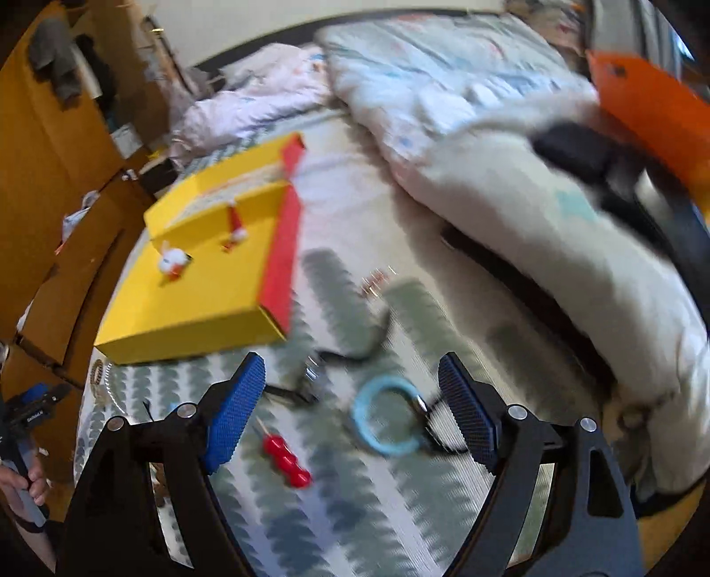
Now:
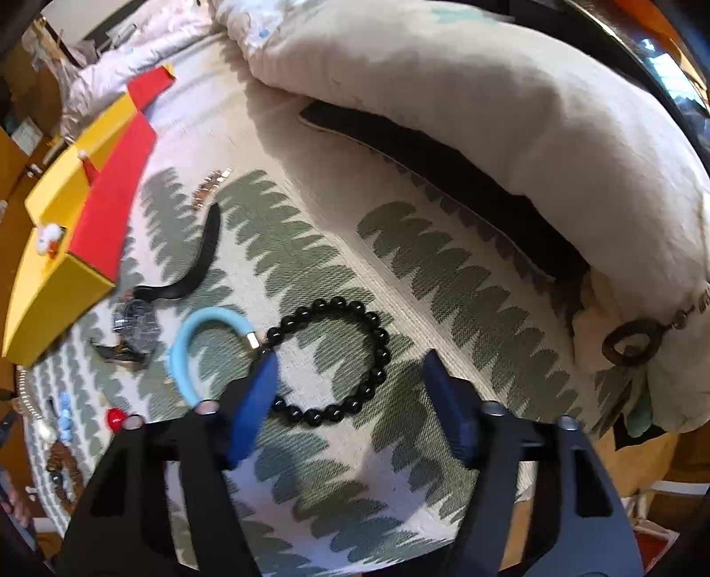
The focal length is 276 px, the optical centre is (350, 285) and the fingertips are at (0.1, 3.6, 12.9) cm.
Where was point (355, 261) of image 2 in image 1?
[484, 359]
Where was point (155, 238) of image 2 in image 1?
[329, 312]
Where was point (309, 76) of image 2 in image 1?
[463, 215]
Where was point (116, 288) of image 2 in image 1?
[286, 341]
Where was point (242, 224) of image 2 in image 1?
[407, 321]
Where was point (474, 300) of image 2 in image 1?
[549, 393]
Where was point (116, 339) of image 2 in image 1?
[287, 384]
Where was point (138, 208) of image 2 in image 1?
[301, 277]
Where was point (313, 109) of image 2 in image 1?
[452, 234]
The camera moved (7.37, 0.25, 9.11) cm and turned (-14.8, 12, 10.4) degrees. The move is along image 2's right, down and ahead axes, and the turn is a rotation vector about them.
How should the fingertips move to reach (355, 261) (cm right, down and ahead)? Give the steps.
In image 1: (484, 359)
Lens distortion: too large to triangulate
Depth by eye ≈ 15.7 cm
Right of the camera = (x - centre x) × depth / focal length = (355 - 350) × 15.7 / 276 = 0.3 cm
Down from the camera = (y - centre y) × depth / focal length = (261 - 285) × 15.7 / 276 = -1.4 cm
From the fingertips = (right, down, depth) - fingertips = (0.3, -1.4, 15.7) - (0.1, 3.6, 12.9) = (0.2, -5.0, 2.8) cm
Would closing now pinch that exact spot? no
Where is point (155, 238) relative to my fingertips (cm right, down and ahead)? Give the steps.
In image 1: (329, 312)
Lens distortion: too large to triangulate
Depth by eye ≈ 18.1 cm
Right of the camera ≈ -15.9 cm
Down from the camera ≈ -3.9 cm
From the fingertips = (right, down, depth) - fingertips = (-15.9, -3.9, 18.1) - (0.1, 3.6, 12.9) = (-16.0, -7.5, 5.2) cm
Would closing now pinch that exact spot? no
